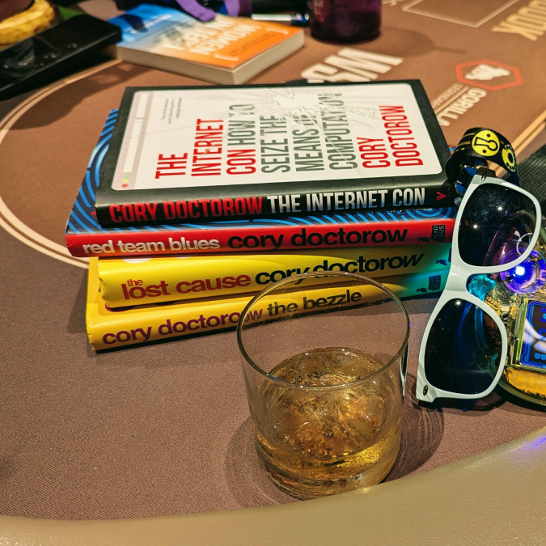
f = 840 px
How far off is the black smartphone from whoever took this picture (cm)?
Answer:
74.6 cm
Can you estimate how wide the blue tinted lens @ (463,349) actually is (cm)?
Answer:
5.0 cm
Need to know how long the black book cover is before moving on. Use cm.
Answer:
21.6 cm
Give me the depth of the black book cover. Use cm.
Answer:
53.3 cm
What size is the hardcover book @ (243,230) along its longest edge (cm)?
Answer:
22.2 cm
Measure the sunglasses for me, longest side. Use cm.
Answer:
12.1 cm
